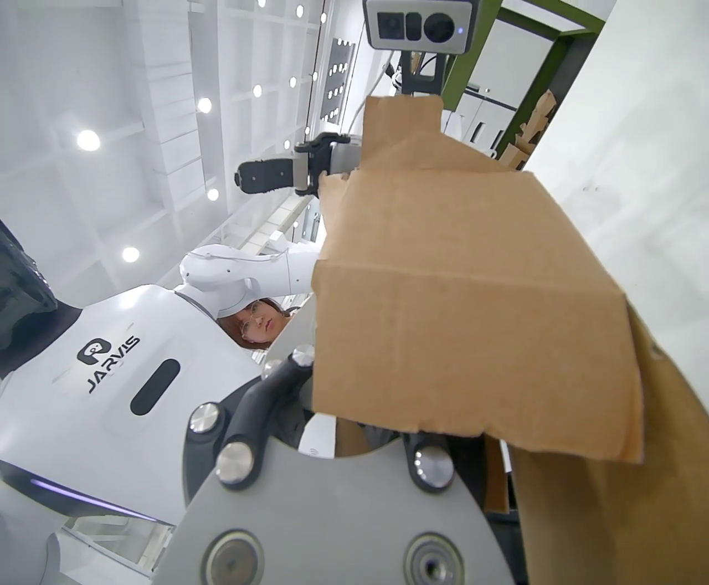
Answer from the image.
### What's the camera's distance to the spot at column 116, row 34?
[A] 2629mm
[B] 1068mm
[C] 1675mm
[A] 2629mm

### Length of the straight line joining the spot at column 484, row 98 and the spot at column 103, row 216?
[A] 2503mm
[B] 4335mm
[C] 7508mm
[B] 4335mm

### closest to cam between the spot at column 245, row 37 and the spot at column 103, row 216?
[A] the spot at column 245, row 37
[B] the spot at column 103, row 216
[B] the spot at column 103, row 216

